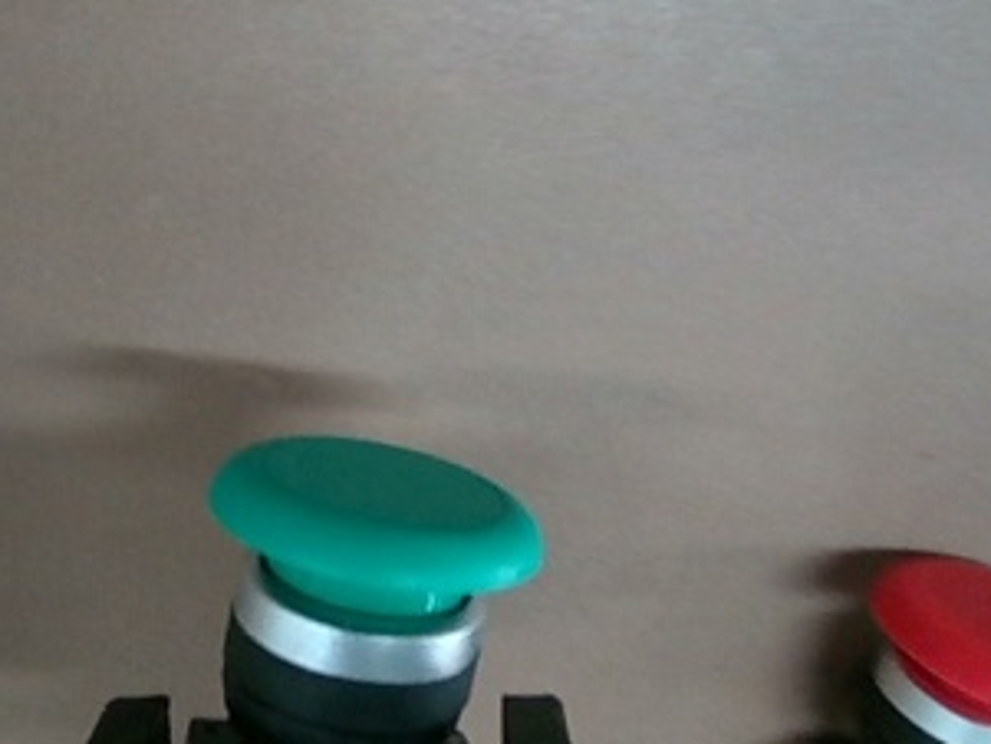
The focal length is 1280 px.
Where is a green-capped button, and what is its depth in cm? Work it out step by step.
Location: (383, 531)
Edge pixels: (211, 488), (534, 569)
Size in pixels = √((534 - 211)² + (569 - 488)²) = 333 px
Physical size ≈ 3.5 cm
Depth = focal length × physical size / size in pixels = 1280 × 3.5 / 333 = 13.5 cm
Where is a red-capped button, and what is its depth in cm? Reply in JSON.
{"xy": [982, 640], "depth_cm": 19.0}
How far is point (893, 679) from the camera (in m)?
0.20
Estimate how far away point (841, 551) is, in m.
0.21
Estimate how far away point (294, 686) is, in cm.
13.4
